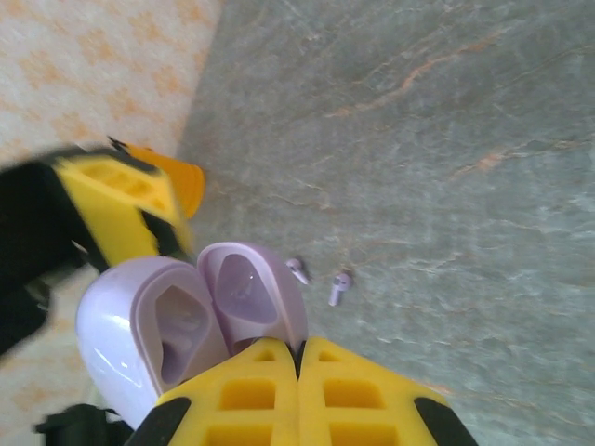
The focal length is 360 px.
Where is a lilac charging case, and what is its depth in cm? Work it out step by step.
Pixel: (160, 320)
Endpoints: (87, 366), (287, 268)
Size in the image = √((287 - 87)² + (366 - 268)²) = 223 px
Actual size ≈ 5.0 cm
Depth = focal length × actual size / size in the image = 360 × 5.0 / 223 = 8.1 cm
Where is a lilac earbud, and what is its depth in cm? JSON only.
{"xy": [341, 283], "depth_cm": 32.5}
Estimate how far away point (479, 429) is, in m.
0.234
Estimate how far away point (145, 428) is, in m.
0.055
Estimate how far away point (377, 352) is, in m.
0.297
